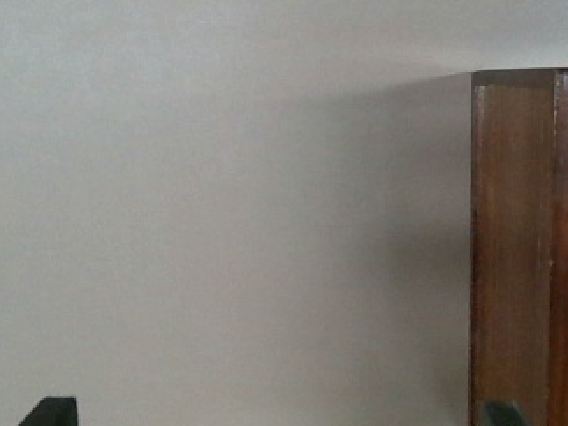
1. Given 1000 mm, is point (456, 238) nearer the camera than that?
Yes
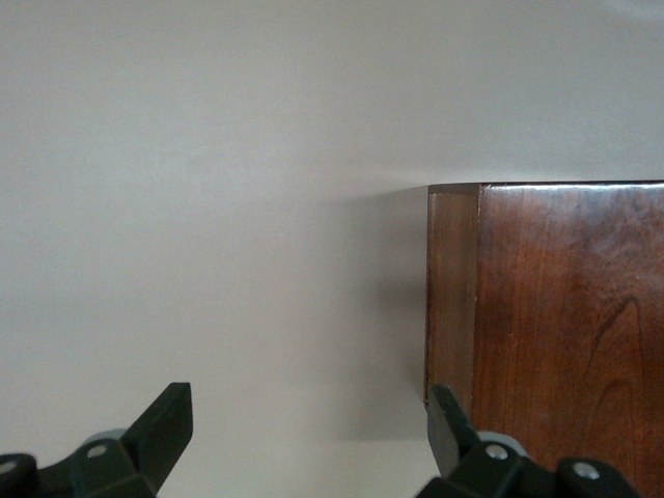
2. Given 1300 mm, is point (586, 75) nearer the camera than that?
Yes
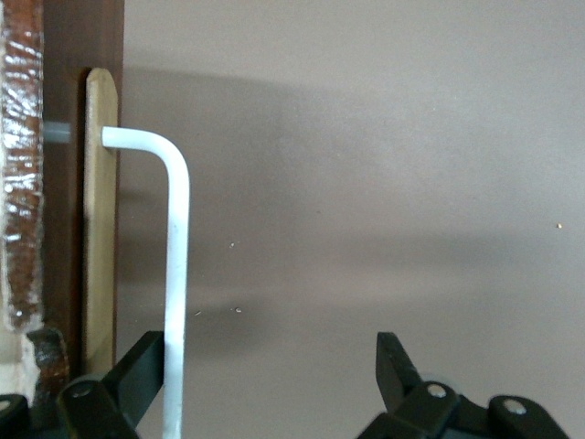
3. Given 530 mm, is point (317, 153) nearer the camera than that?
Yes
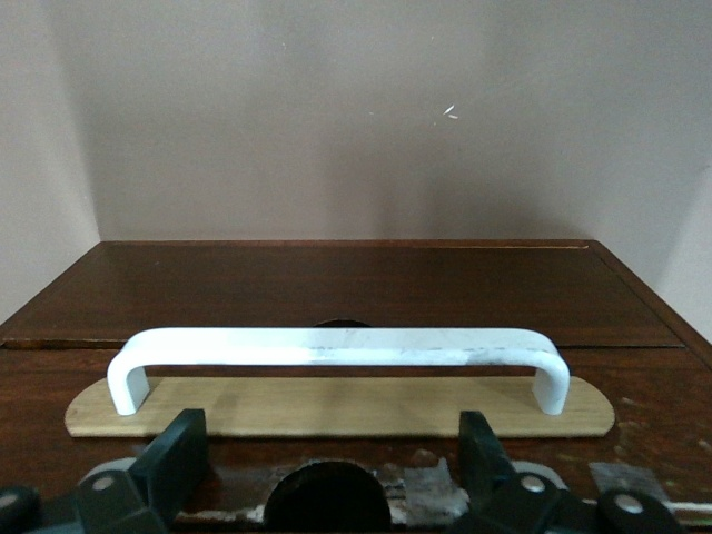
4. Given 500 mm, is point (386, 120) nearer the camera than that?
Yes
